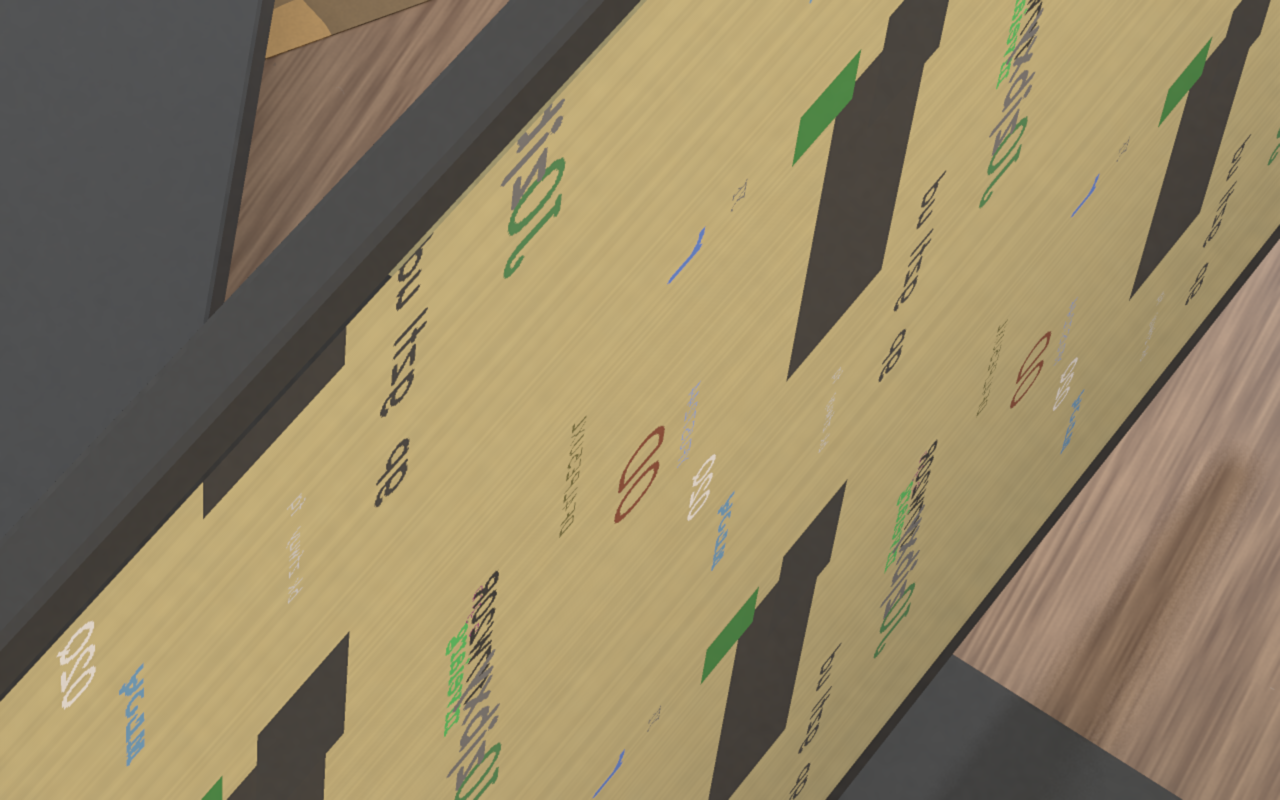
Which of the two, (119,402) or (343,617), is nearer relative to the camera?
(343,617)

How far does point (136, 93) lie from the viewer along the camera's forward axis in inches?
39.17

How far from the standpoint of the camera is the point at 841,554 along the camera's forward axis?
2.492ft

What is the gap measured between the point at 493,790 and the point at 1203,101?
0.714ft

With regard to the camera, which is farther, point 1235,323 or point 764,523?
point 1235,323

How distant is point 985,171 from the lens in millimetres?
705

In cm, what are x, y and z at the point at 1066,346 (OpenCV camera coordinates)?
(7.2, -0.9, 82.1)

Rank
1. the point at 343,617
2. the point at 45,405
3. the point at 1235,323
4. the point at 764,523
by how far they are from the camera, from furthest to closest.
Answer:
the point at 1235,323 → the point at 45,405 → the point at 764,523 → the point at 343,617

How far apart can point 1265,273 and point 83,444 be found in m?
0.259

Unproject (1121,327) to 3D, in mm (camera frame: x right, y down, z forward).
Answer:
(85, -13, 853)

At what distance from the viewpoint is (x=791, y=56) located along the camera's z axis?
589 millimetres

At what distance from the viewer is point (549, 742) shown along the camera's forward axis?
667 millimetres

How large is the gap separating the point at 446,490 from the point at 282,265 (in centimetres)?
7.4

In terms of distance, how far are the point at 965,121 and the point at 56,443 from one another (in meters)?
0.315

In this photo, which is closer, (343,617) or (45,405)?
(343,617)

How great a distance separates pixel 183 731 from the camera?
529 millimetres

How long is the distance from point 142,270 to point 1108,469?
20.3cm

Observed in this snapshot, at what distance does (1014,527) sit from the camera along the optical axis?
0.868 meters

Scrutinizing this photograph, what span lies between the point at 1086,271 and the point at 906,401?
0.073 m

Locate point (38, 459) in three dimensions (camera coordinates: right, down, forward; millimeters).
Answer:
(-117, 12, 944)

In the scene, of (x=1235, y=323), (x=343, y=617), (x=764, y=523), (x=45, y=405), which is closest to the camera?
(x=343, y=617)

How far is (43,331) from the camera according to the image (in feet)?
3.152

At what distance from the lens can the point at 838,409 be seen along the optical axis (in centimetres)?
70.7
